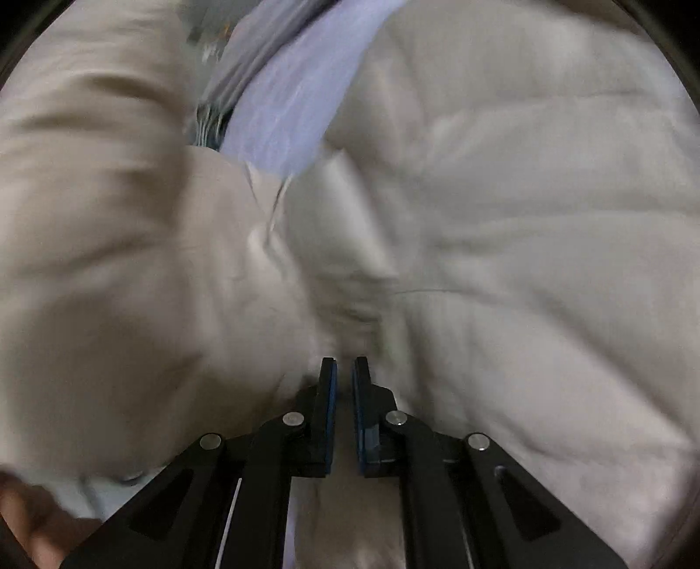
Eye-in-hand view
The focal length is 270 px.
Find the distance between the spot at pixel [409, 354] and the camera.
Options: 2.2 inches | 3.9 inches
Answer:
3.9 inches
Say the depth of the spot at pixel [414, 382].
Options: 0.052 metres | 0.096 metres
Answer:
0.096 metres
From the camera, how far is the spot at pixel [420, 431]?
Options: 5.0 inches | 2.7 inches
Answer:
2.7 inches
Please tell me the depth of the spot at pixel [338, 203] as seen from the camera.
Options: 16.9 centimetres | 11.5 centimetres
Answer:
11.5 centimetres
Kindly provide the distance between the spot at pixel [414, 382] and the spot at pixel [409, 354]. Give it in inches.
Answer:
0.4 inches
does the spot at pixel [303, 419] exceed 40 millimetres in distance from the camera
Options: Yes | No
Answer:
Yes
